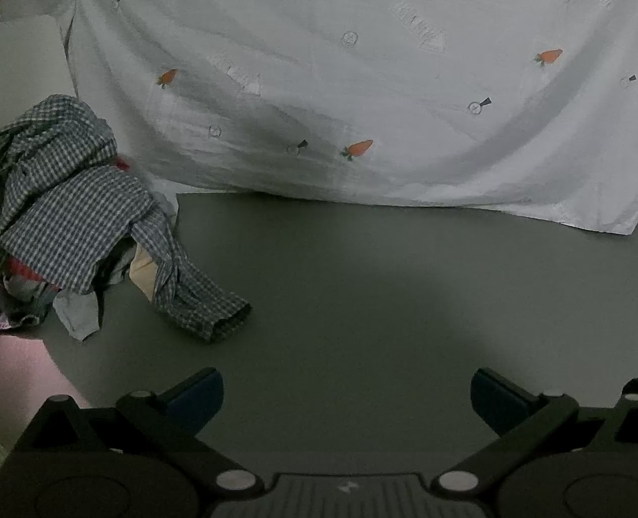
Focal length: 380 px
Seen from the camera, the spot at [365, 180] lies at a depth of 83.9 centimetres.
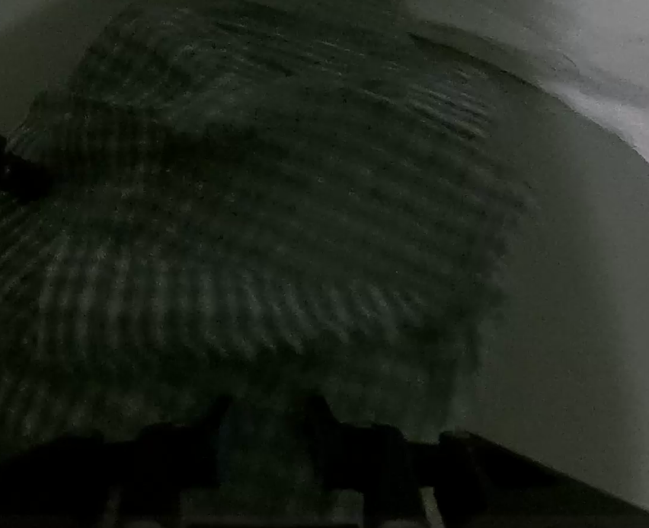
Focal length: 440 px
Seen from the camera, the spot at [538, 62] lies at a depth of 37.0 centimetres.
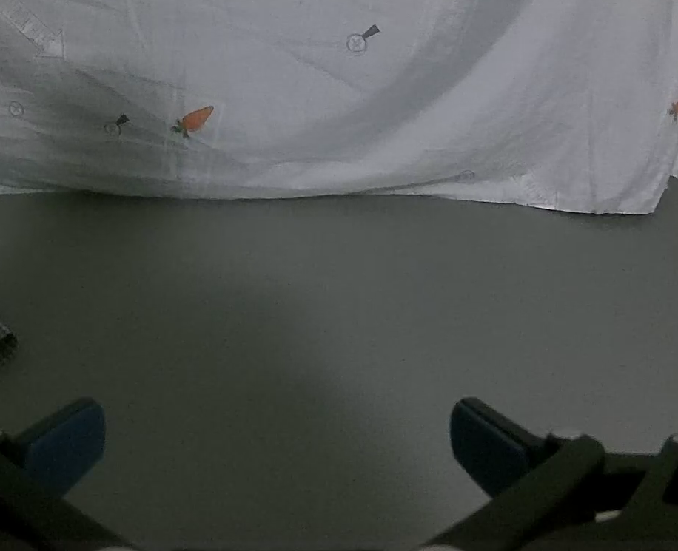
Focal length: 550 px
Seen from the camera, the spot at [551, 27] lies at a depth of 74.3 centimetres.
